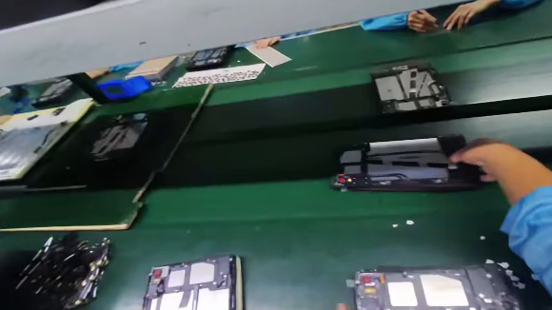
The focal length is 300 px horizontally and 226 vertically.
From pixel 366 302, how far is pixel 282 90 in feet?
2.528

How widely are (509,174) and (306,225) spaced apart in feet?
1.065

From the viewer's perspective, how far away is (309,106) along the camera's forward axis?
0.793m

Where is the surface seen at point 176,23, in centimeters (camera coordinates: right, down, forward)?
(-6.9, -12.1, 23.1)

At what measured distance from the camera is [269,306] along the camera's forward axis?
44.2cm

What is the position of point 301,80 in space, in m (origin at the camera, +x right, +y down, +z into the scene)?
(0.082, -0.293, 0.945)

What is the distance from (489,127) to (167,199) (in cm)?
69.7

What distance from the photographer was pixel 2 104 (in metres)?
1.538

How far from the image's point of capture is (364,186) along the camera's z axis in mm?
541

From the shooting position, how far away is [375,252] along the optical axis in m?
0.455

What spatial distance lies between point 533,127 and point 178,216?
28.78 inches

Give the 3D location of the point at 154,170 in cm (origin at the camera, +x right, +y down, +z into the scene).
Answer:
(-29.4, 5.4, 76.4)

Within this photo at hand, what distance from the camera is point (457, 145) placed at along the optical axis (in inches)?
22.08

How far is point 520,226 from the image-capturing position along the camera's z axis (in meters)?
0.293

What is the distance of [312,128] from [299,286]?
17.15 inches

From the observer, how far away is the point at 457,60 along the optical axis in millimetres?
839

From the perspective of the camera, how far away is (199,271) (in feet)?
1.621

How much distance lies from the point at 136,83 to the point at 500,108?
44.32 inches
